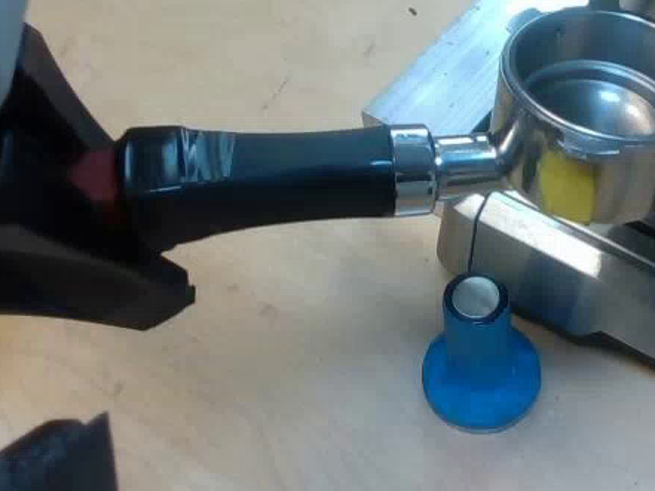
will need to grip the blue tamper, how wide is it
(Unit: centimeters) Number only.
4.8

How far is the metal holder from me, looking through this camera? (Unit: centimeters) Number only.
27.4

